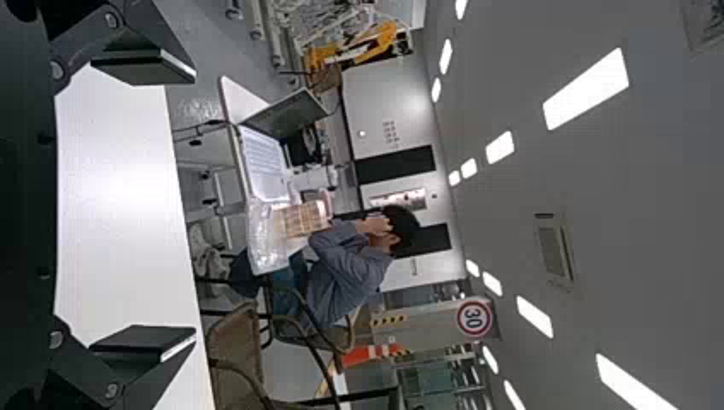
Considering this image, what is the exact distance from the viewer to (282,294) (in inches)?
69.08

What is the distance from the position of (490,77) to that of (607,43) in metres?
2.675

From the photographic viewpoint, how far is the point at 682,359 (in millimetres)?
2327

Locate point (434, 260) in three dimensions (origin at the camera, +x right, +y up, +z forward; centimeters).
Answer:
(167.3, -143.7, 931.3)

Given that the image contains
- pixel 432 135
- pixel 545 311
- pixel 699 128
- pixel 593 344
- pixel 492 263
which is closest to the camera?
pixel 699 128

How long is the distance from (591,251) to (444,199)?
568.4cm

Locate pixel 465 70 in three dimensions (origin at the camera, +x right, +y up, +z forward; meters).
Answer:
(1.656, 2.251, 6.284)

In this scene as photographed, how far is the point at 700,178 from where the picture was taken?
1937 mm

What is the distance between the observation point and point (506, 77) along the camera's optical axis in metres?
4.510

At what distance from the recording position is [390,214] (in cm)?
178.9

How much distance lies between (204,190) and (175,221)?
1829 mm

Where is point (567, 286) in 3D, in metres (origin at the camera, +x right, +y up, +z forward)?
(2.072, -0.860, 3.823)

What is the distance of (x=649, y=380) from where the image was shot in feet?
8.917

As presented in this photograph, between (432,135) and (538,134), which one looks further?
(432,135)

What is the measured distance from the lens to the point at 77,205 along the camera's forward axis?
385mm

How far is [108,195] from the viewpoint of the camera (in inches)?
16.89

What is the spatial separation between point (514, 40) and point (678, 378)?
3.374 meters

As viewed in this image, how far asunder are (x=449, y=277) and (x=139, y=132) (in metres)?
9.343

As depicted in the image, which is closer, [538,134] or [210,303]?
[210,303]

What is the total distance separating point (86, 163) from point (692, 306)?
2.901 m

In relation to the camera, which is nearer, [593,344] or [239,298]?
[239,298]

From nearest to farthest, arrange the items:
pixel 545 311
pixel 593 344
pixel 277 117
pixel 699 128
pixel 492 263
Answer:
1. pixel 277 117
2. pixel 699 128
3. pixel 593 344
4. pixel 545 311
5. pixel 492 263

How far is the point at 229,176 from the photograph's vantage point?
2.645 meters
